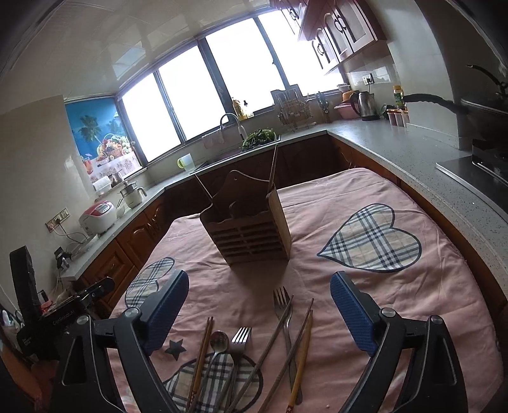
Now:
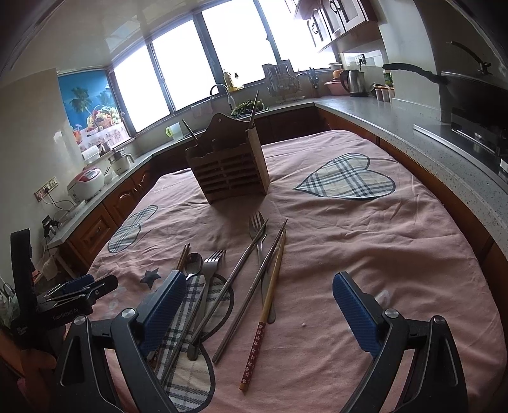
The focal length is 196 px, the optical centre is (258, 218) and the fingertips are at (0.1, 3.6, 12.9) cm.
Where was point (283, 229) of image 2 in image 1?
[310, 310]
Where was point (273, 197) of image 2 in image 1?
[296, 264]
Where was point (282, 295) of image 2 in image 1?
[309, 379]
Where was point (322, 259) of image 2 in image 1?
[348, 347]
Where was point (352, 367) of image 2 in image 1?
out of view
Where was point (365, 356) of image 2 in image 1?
out of view
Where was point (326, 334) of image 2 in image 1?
out of view
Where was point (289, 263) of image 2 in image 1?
[316, 350]
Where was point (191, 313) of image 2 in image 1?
[222, 391]
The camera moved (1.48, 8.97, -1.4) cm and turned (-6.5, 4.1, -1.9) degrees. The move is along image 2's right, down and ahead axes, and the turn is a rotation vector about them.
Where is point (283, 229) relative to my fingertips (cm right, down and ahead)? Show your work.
In image 1: (310, 310)
Lens distortion: too large to triangulate
Estimated depth: about 29.3 cm
Right of the camera = (x - centre x) * depth / focal length = (283 - 258) * 29.3 / 196 = 3.7 cm
Down from the camera = (y - centre y) * depth / focal length = (229 - 218) * 29.3 / 196 = 1.6 cm
From the fingertips = (right, down, depth) - fingertips = (3.7, 1.6, 29.3) - (0.1, 3.6, 12.9) = (3.6, -2.0, 16.4) cm
Would the fingertips close on that exact spot? no
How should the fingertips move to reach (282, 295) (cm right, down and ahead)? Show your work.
In image 1: (309, 379)
Lens distortion: too large to triangulate
Estimated depth: about 21.0 cm
Right of the camera: about 2.7 cm
Down from the camera: about 8.8 cm
From the fingertips = (right, down, depth) - fingertips = (2.7, 8.8, 21.0) - (0.1, 3.6, 12.9) = (2.6, 5.2, 8.1) cm
Would the fingertips close on that exact spot? no
